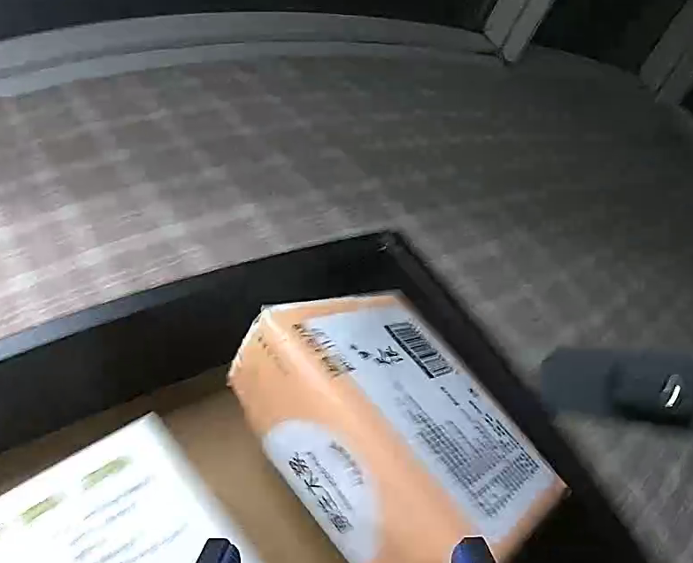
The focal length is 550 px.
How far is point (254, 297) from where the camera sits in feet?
0.76

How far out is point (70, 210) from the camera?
0.28 m

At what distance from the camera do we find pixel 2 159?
0.962ft

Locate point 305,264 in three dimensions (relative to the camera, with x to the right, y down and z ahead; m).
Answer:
(-0.018, -0.008, 0.238)

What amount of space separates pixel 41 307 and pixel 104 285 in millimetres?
34

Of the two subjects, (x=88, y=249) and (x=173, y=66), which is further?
(x=173, y=66)

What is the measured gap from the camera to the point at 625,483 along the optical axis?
0.27 metres

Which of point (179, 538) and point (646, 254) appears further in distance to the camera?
point (646, 254)

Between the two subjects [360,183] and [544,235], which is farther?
[544,235]

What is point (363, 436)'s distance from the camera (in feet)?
0.50

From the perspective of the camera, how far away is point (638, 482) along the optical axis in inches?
10.60

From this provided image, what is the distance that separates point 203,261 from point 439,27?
56.5cm

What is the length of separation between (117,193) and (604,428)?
1.042 feet

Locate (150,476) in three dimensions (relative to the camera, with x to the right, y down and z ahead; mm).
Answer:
(-62, 58, 153)

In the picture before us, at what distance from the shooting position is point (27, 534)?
12.6cm

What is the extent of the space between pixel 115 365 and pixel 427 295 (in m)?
0.14

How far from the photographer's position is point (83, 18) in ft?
1.31

